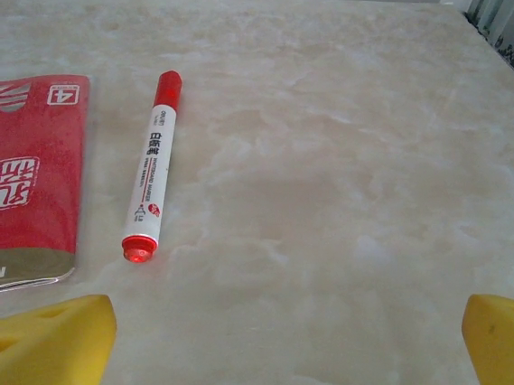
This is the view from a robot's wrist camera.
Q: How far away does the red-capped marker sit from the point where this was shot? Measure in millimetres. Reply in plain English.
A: Relative to the camera, the red-capped marker sits at a depth of 192 millimetres.
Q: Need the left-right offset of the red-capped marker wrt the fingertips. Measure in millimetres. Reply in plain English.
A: The left/right displacement of the red-capped marker relative to the tool tip is 75 millimetres left.
